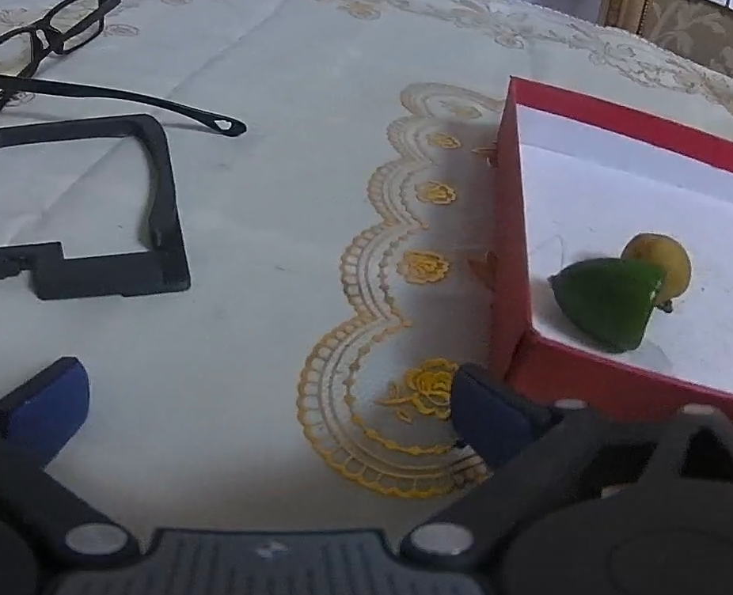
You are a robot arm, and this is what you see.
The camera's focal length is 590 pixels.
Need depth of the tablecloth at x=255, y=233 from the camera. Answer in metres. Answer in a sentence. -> The distance between the lens and the tablecloth at x=255, y=233 is 0.211 meters.
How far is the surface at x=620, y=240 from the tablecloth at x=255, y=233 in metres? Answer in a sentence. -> From the surface at x=620, y=240 to the tablecloth at x=255, y=233 it is 0.156 meters.
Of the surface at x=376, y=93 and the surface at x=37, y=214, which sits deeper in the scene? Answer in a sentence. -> Of the surface at x=376, y=93 and the surface at x=37, y=214, the one sitting further away is the surface at x=376, y=93.
